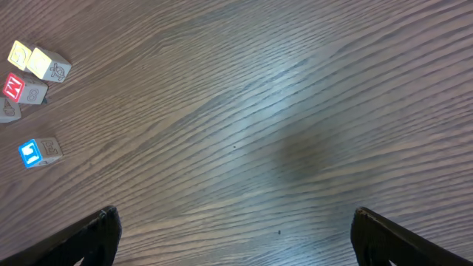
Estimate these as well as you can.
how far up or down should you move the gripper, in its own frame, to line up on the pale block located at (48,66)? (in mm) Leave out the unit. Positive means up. 23
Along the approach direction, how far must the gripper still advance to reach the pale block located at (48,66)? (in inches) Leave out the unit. 9.1
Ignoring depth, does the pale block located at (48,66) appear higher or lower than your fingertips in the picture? higher
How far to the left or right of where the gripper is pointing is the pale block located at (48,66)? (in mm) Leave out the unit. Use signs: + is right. -235
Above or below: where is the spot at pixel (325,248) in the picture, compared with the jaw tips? below
